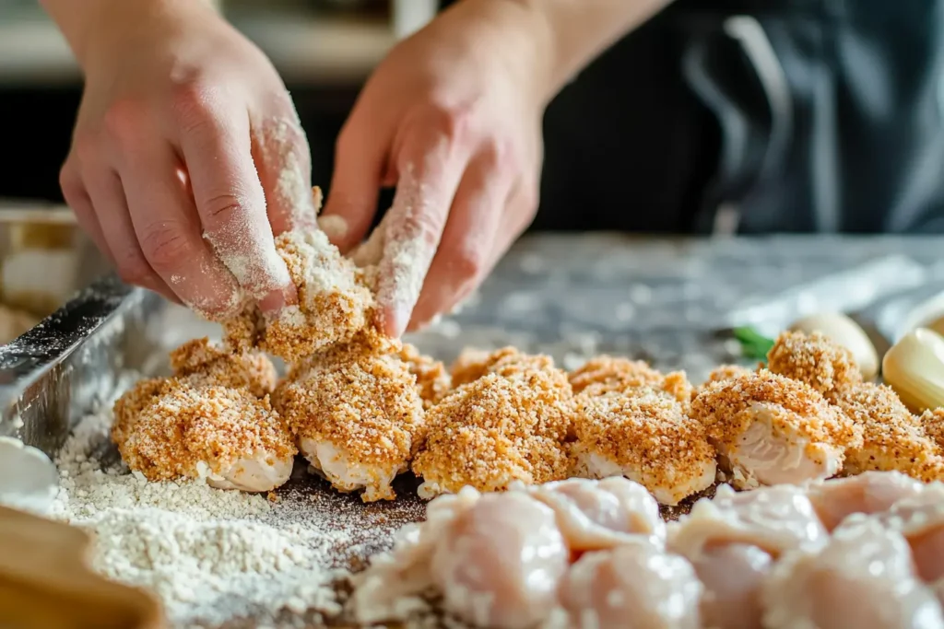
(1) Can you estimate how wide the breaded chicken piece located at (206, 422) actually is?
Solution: To fit around the breaded chicken piece located at (206, 422), the fingers should spread 2.0 in.
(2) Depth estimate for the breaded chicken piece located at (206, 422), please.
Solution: The range from the camera to the breaded chicken piece located at (206, 422) is 20.8 in.
